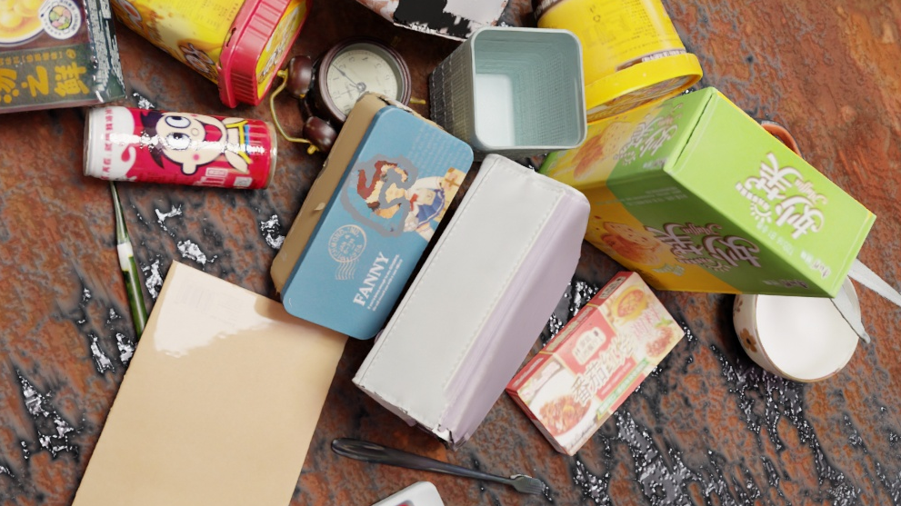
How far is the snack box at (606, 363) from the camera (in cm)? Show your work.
Edges: (534, 424), (658, 300)
Actual size ≈ 15.0 cm
Size in the image = √((658 − 534)² + (424 − 300)²) = 175 px
Focal length ≈ 830 px
Depth = focal length × actual size ÷ size in the image = 830 × 15.0 ÷ 175 = 71.1 cm
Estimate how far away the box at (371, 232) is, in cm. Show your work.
Edges: (421, 116), (315, 324)
Actual size ≈ 17.4 cm
Size in the image = √((421 − 315)² + (324 − 116)²) = 233 px
Depth = focal length × actual size ÷ size in the image = 830 × 17.4 ÷ 233 = 62.0 cm
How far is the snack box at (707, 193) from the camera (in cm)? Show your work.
Edges: (602, 120), (829, 297)
Actual size ≈ 22.1 cm
Size in the image = √((829 − 602)² + (297 − 120)²) = 288 px
Depth = focal length × actual size ÷ size in the image = 830 × 22.1 ÷ 288 = 63.7 cm
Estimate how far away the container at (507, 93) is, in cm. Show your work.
Edges: (429, 95), (585, 95)
Actual size ≈ 12.3 cm
Size in the image = 585 − 429 = 156 px
Depth = focal length × actual size ÷ size in the image = 830 × 12.3 ÷ 156 = 65.4 cm
